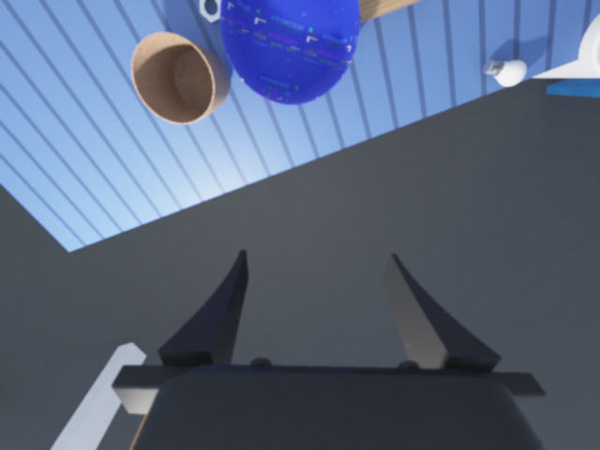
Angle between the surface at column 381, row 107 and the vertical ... 90 degrees
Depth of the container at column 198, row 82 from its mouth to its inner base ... 9.0 centimetres
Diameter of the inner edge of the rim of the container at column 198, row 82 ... 8.1 centimetres
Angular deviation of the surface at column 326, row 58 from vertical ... 90 degrees
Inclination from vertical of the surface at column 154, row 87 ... 3 degrees
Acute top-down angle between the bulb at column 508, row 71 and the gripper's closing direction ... 12 degrees
